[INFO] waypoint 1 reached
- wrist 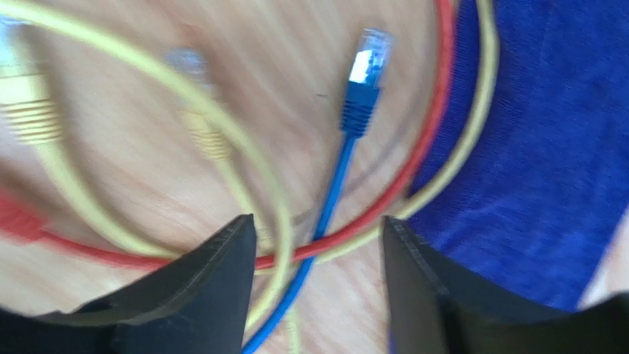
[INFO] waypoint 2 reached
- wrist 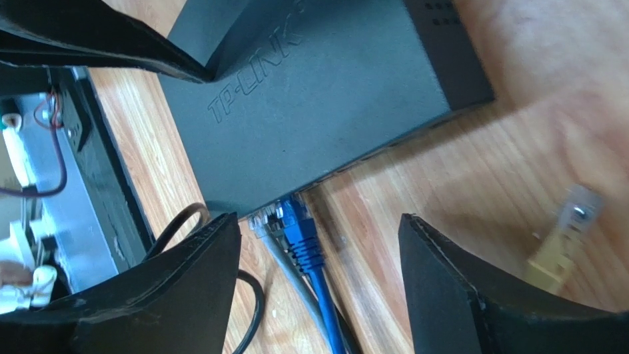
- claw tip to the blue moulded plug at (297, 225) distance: 38 millimeters
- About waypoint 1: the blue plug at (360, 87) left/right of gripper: right
